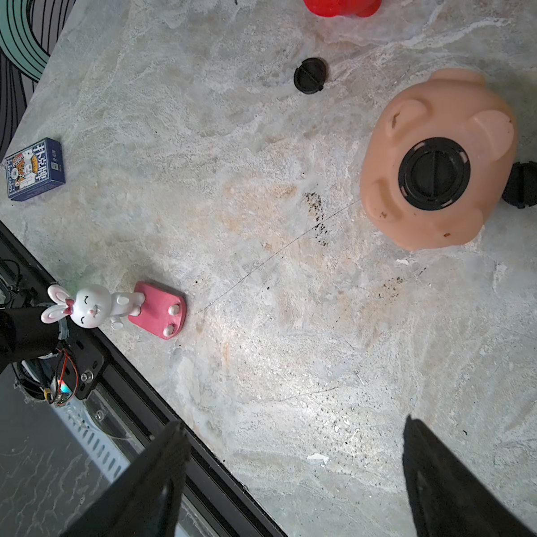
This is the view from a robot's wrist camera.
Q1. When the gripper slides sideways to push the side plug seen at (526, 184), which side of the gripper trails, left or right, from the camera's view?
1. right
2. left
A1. 2

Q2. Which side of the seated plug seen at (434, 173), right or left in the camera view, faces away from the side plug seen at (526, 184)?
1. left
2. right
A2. 1

